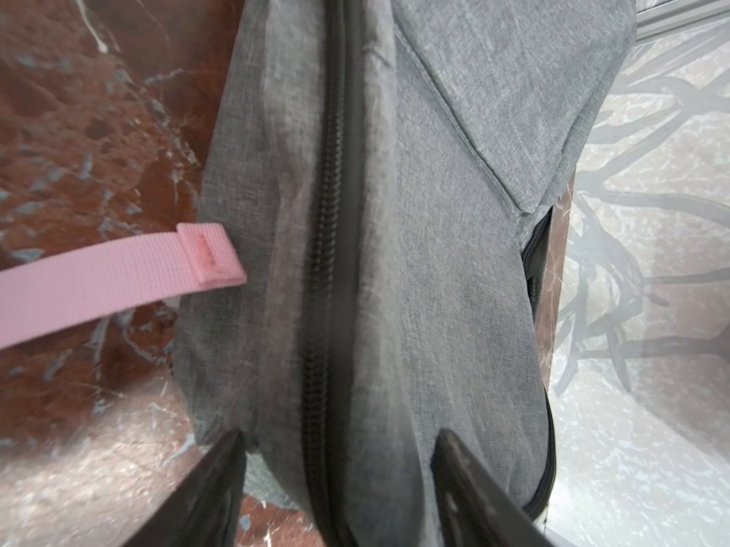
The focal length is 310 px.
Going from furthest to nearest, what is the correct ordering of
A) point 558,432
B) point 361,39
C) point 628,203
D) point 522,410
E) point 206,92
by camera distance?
point 558,432 > point 628,203 > point 522,410 > point 206,92 > point 361,39

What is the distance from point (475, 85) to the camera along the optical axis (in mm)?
169

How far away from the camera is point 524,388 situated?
0.724ft

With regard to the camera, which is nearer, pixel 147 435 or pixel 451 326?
pixel 147 435

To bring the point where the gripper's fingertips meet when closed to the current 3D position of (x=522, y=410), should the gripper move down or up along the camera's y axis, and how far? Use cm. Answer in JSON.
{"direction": "down", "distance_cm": 3.6}

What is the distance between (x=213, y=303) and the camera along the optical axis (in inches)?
4.18

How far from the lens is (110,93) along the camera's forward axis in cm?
9.0

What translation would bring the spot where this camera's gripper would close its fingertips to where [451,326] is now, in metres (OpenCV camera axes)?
(0.053, -0.024, 0.071)

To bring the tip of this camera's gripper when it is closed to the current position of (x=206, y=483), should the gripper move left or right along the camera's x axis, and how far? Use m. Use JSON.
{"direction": "left", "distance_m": 0.026}

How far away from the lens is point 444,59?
14.9 cm

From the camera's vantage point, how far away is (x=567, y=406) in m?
0.593

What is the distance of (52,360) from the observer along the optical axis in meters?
0.086

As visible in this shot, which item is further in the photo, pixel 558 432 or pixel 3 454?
pixel 558 432

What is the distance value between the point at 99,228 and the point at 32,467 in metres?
0.071

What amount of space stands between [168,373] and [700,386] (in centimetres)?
68.5

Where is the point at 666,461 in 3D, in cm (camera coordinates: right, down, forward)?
(45.7, 26.9, 51.1)

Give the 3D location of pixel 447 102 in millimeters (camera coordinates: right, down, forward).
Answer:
(42, -82, 161)

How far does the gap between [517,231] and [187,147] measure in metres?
0.237

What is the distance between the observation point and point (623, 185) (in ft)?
1.792

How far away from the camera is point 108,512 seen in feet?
0.330

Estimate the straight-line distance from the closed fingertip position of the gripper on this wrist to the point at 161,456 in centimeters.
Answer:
7.4

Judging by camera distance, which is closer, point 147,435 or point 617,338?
point 147,435

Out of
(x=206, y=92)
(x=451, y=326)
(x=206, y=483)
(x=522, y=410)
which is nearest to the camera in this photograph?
(x=206, y=483)

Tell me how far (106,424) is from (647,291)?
685 mm

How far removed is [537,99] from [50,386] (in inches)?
11.27

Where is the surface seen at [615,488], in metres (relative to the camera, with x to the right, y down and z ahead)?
(0.414, 0.335, 0.550)

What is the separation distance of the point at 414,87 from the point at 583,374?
0.617 meters
